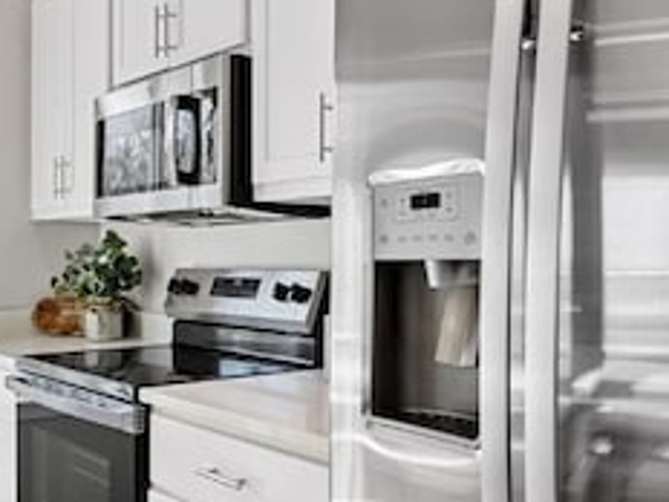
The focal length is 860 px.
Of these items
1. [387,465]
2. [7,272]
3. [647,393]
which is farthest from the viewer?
[7,272]

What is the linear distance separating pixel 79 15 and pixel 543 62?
256 centimetres

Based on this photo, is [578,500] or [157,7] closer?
[578,500]

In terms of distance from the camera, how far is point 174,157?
2.50 m

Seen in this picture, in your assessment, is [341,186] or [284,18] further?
[284,18]

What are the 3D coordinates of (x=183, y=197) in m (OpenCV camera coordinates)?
(-0.44, -0.15, 2.45)

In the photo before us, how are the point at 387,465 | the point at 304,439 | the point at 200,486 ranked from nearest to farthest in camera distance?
the point at 387,465, the point at 304,439, the point at 200,486

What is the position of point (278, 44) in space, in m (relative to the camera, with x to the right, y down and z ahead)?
(-0.15, -0.52, 2.18)

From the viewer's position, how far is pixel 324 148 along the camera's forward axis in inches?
81.0

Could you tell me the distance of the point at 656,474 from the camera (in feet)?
2.93

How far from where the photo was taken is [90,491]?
225 cm

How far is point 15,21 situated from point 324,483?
2.69 metres

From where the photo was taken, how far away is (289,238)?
2.75 meters

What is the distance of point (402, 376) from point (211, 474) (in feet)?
2.39

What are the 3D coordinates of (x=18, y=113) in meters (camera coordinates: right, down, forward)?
(-1.31, -0.56, 3.50)

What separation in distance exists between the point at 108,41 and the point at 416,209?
206 centimetres

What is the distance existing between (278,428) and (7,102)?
240cm

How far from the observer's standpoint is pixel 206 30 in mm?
2436

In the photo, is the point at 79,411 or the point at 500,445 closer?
the point at 500,445

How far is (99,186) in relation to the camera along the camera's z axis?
296 cm

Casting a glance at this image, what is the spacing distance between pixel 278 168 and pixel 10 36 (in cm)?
186

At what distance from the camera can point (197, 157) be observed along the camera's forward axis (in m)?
2.41

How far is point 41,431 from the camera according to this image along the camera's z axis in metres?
2.51
